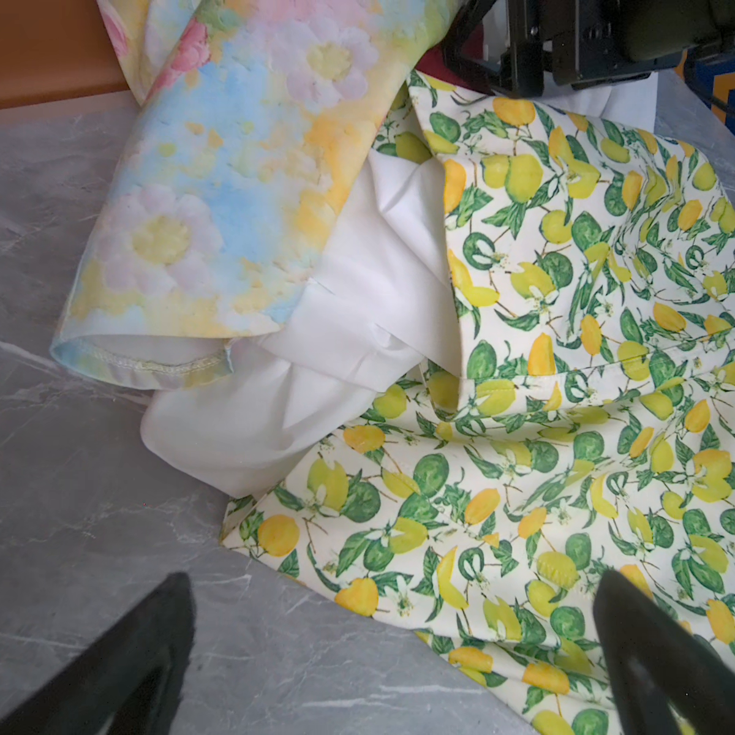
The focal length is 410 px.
- Tell me how much farther the gripper must advance to line up with the floral cloth near (548, 468). Measure in mm.
- Around 127 millimetres forward.
- Do I correct left or right to get aligned with the floral cloth near (548, 468)?
- Right for the floral cloth near (548, 468).
